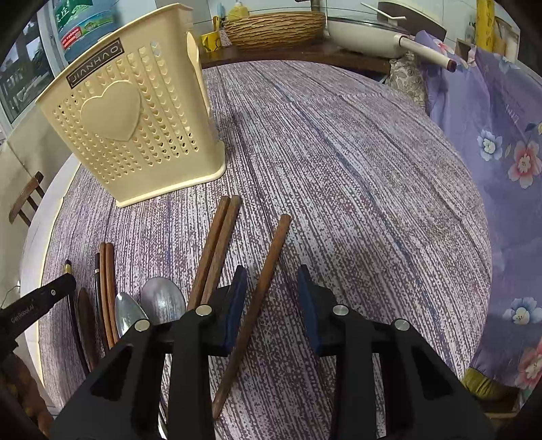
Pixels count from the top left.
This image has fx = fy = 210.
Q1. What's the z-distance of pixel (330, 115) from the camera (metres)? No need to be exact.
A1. 0.23

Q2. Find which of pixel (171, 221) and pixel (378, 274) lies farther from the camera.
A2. pixel (171, 221)

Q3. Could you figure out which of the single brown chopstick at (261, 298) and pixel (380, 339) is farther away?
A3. single brown chopstick at (261, 298)

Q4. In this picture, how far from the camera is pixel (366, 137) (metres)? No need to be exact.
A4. 0.20

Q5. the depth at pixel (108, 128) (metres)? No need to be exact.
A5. 0.11

